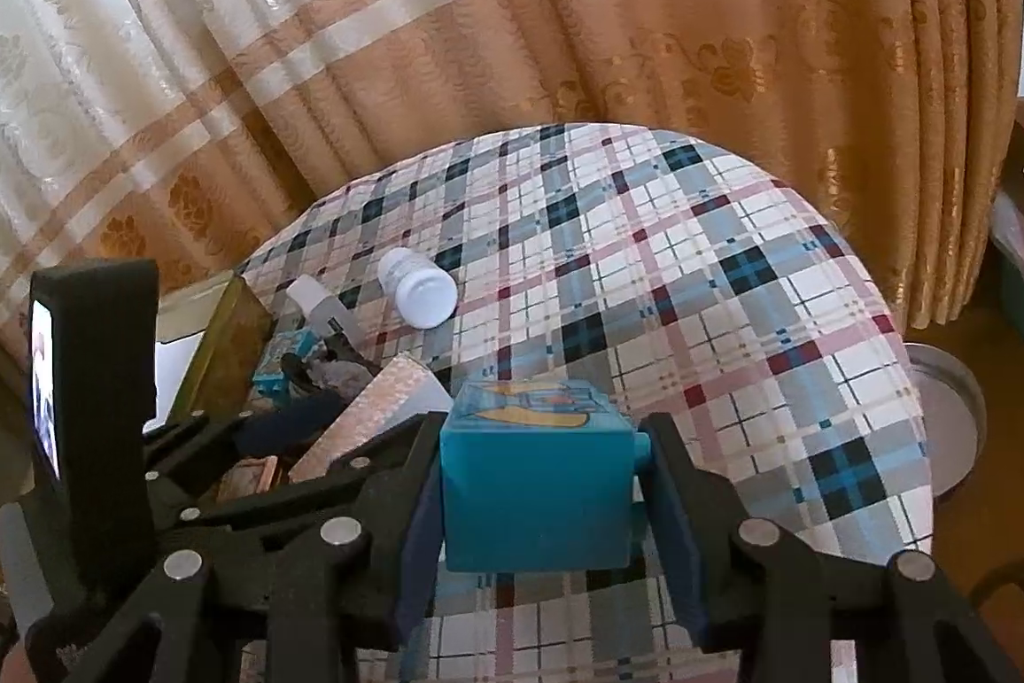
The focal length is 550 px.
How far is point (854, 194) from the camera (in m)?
0.645
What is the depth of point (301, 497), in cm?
14.4
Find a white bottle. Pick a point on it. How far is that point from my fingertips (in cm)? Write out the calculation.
Where the fingertips would meet: pixel (549, 435), depth ≈ 12.9 cm
White bottle: pixel (422, 293), depth ≈ 29.1 cm
Ahead = object depth − fingertip depth = 29.1 − 12.9 = 16.2 cm
Right of the fingertips ≈ -6.7 cm
Down from the fingertips ≈ -3.2 cm
Straight-line distance = √(ahead² + right² + down²) = √(16.2² + (-6.7)² + (-3.2)²) = 17.8 cm
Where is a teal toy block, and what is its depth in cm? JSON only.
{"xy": [540, 461], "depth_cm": 10.1}
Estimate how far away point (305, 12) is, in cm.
42.5
